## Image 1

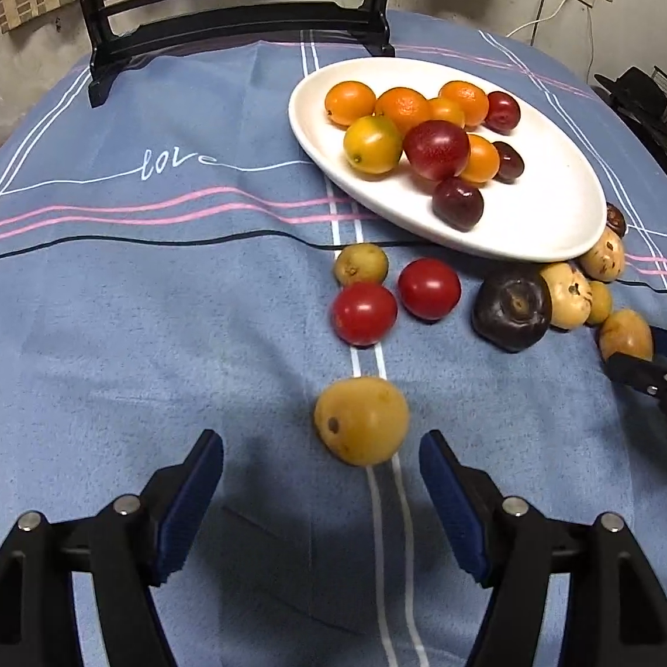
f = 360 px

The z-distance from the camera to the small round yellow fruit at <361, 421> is 131 millimeters.
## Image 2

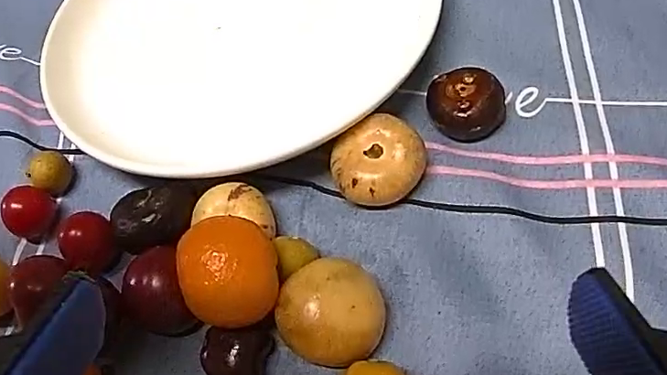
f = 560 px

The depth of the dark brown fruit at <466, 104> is 282 millimeters.
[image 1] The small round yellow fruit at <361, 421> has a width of 39 millimeters.
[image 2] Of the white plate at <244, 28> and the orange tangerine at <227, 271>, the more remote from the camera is the white plate.
